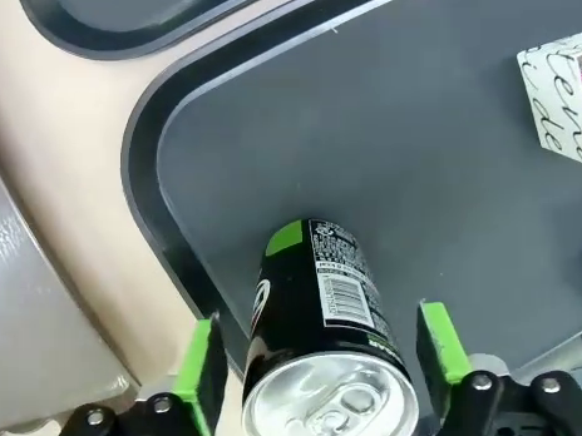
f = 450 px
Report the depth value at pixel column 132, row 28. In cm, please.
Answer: 19.2 cm
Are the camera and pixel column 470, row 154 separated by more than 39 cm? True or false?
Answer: false
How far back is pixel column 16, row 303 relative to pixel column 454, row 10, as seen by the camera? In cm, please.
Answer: 5.1 cm
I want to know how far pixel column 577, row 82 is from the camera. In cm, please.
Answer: 15.2 cm
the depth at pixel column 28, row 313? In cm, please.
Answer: 24.3 cm
